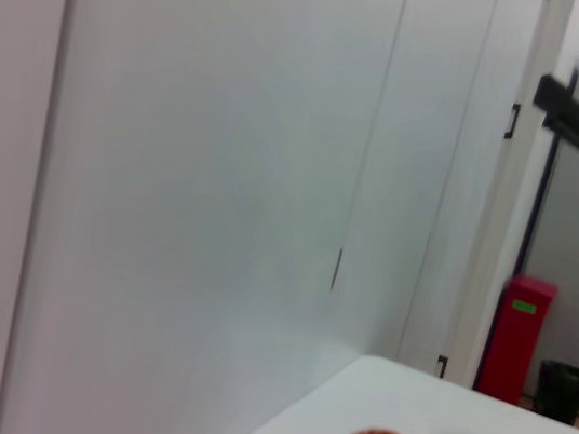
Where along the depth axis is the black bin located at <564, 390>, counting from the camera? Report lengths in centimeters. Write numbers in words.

One hundred eighty-two centimetres

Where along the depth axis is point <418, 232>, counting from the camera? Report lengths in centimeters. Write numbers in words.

Eighty-seven centimetres

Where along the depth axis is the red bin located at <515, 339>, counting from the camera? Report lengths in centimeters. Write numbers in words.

One hundred ninety-seven centimetres

